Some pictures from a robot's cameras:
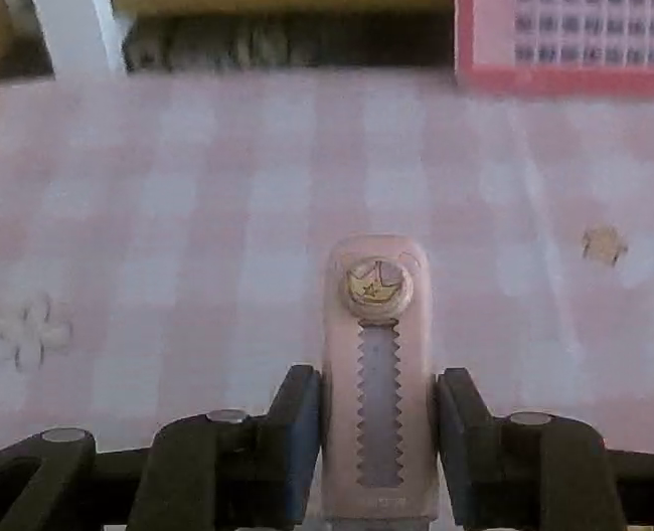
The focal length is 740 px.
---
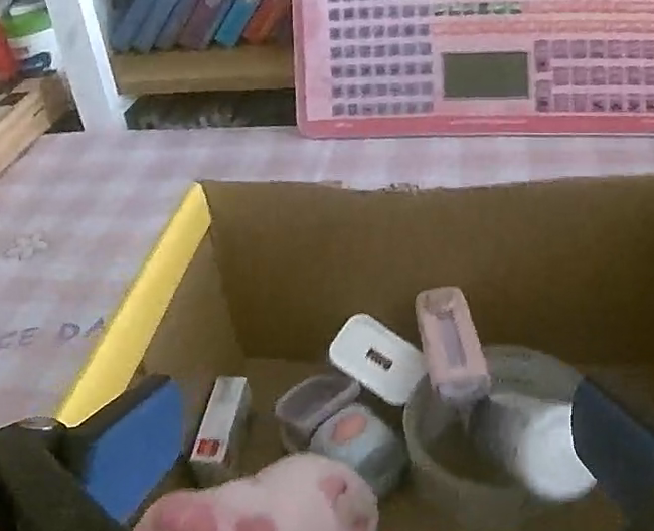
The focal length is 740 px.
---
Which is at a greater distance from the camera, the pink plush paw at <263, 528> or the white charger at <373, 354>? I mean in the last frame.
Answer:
white charger
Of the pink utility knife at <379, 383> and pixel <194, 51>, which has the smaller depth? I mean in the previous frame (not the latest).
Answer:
pink utility knife at <379, 383>
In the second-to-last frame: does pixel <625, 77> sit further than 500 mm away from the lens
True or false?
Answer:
false
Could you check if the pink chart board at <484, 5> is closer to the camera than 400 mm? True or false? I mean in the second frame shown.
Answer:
false
